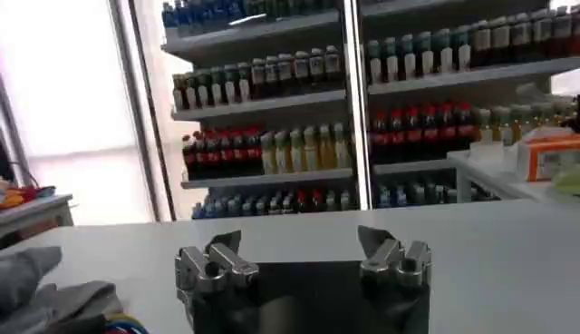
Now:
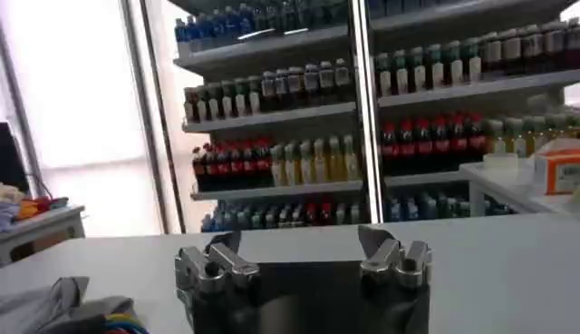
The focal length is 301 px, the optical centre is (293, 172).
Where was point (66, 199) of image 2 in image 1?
[53, 188]
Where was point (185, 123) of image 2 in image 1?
[174, 111]
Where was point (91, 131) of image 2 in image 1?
[78, 118]
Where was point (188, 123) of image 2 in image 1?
[177, 111]
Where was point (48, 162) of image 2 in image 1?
[34, 150]
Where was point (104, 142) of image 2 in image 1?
[92, 130]
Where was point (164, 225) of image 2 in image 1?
[154, 212]
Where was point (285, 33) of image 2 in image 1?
[275, 19]
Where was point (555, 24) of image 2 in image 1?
[543, 13]
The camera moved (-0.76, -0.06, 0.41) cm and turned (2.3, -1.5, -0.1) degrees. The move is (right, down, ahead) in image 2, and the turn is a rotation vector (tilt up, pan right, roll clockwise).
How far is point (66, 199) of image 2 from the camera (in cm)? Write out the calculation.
Same point in image 1: (53, 188)
Lens distortion: small
Corrected for the turn = (53, 188) rotated by (-2.3, 1.5, 0.1) degrees = (65, 199)
Parallax in x = 65 - 66 = -1 px, too small to triangulate
Depth ≈ 140.0 cm
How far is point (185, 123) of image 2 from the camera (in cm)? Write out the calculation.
Same point in image 1: (174, 111)
Lens distortion: small
Corrected for the turn = (174, 111) rotated by (-2.3, 1.5, 0.1) degrees = (184, 124)
Parallax in x = 184 - 185 = -1 px, too small to triangulate
Depth ≈ 158.3 cm
